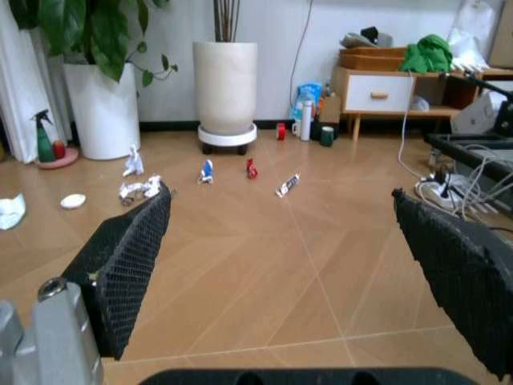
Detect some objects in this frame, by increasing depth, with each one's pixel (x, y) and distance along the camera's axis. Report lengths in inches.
- crumpled white paper: [12, 211]; 39.8 in
- white round lid: [75, 200]; 44.1 in
- crumpled white paper: [128, 193]; 46.2 in
- blue candy wrapper: [292, 182]; 50.9 in
- blue candy wrapper: [206, 176]; 53.0 in
- red candy wrapper: [252, 172]; 54.0 in
- crumpled white paper: [134, 164]; 54.2 in
- green spray bottle: [45, 150]; 55.2 in
- white plant pot: [225, 74]; 57.1 in
- white plant pot: [105, 111]; 57.1 in
- dark green mug: [327, 136]; 68.9 in
- green cloth: [432, 53]; 69.1 in
- white bottle: [305, 123]; 71.9 in
- red tape roll: [280, 127]; 73.4 in

